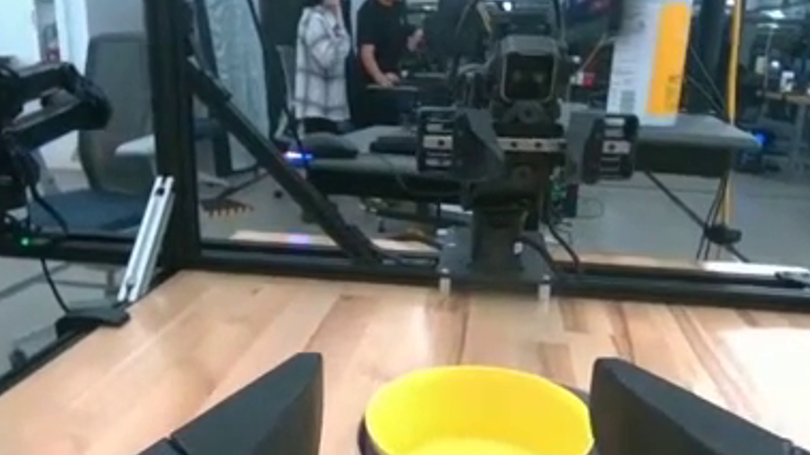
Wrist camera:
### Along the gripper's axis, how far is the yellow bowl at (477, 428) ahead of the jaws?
252 mm.

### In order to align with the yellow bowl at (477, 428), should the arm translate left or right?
Right.

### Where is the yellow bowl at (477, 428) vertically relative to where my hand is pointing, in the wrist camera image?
179 mm down.

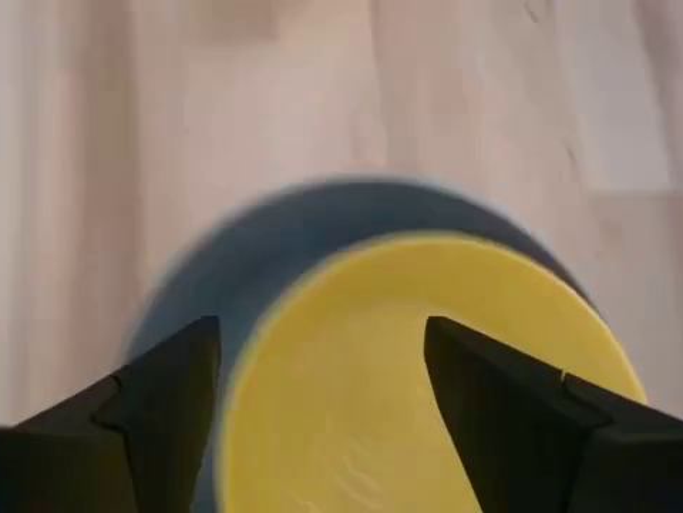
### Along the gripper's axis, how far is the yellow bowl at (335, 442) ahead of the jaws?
12 mm.

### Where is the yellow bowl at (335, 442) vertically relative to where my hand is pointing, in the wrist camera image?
41 mm down.

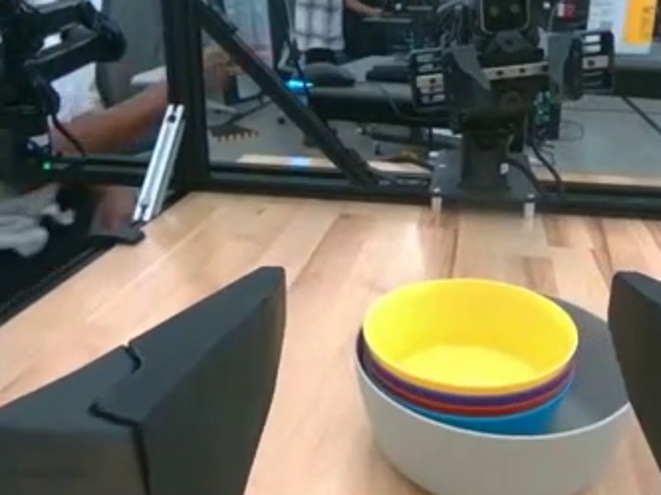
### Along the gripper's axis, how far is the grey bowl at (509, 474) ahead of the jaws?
147 mm.

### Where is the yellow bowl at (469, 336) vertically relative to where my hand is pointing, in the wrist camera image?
177 mm down.

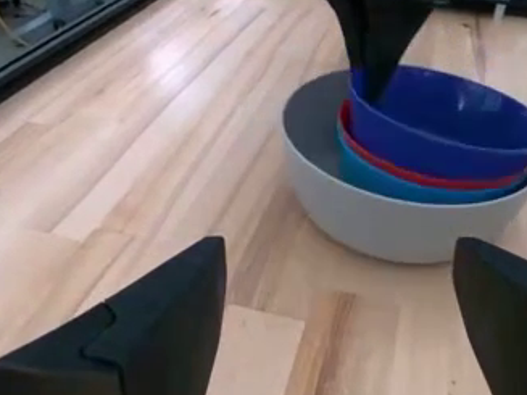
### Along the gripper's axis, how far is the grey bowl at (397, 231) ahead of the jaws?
148 mm.

